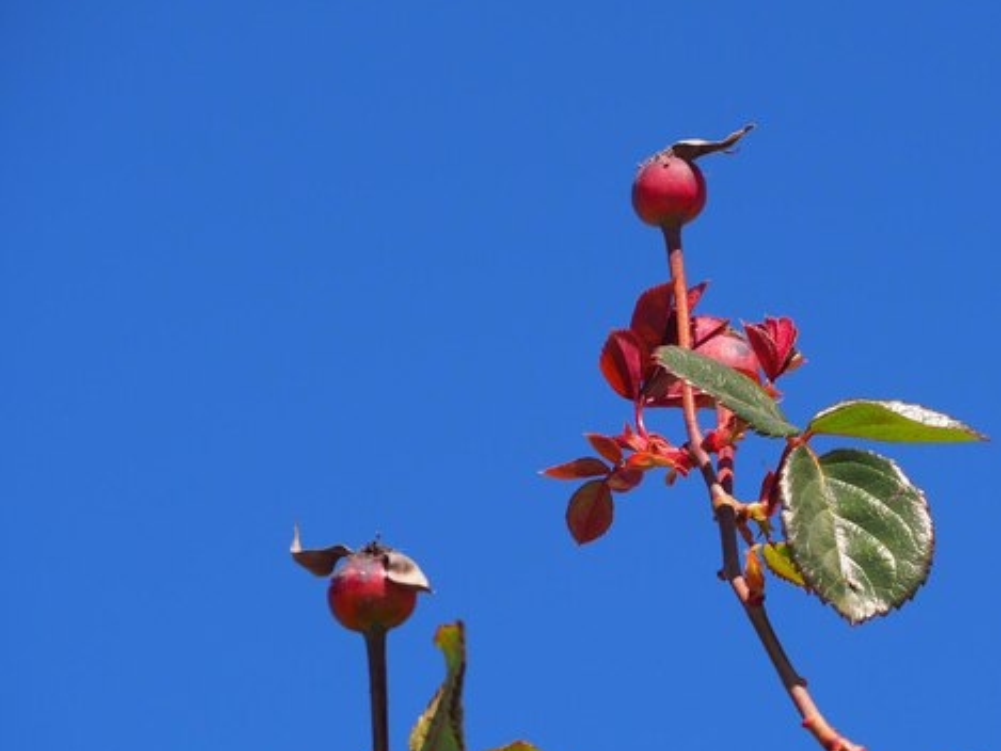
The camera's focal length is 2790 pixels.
how far away is the round red fruit at x=370, y=594 from the camera in this shot
Round it.
=> 54 centimetres
Is the round red fruit at x=370, y=594 more than 3.1 centimetres wide, edge to edge?
=> No
How far away does the plant stem at x=378, y=696 sit from the point where this was shot? Round it.
=> 53 centimetres
